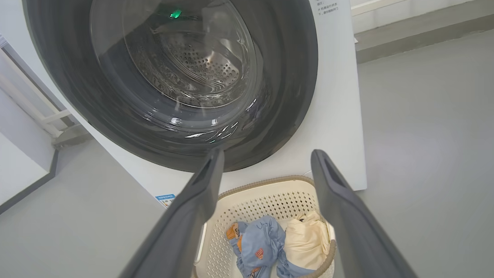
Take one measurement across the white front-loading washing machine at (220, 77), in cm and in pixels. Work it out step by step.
Actual span ≈ 61.1 cm
Opposite edges: (38, 77), (357, 77)
Span in the image = 357 − 38 = 319 px
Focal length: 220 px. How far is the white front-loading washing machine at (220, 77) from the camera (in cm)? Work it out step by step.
Distance = focal length × actual span ÷ span in the image = 220 × 61.1 ÷ 319 = 42.1 cm
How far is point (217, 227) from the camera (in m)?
0.551
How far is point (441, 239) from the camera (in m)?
0.439
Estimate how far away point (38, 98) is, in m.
1.537
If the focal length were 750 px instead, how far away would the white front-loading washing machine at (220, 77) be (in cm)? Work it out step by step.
Distance = focal length × actual span ÷ span in the image = 750 × 61.1 ÷ 319 = 143.7 cm
